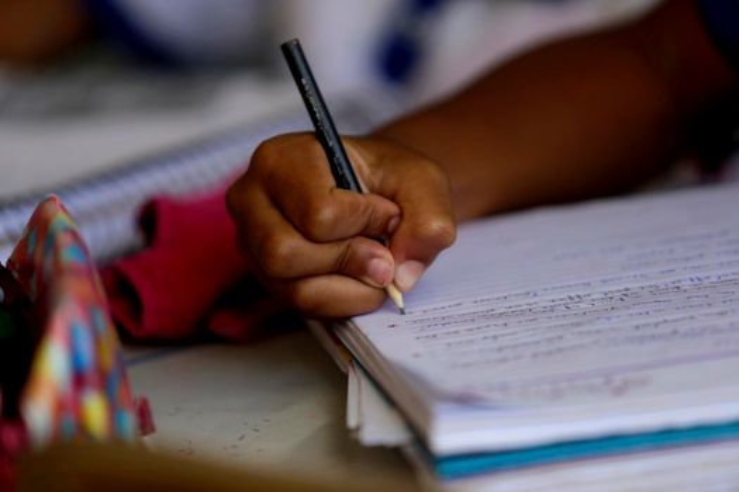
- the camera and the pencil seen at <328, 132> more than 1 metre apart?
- no
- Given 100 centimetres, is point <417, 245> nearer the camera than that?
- yes
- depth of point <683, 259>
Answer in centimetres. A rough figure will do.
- Approximately 63 centimetres.
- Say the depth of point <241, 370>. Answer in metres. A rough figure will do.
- Looks like 0.64 metres.
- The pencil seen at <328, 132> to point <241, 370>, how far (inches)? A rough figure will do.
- Looks like 4 inches.
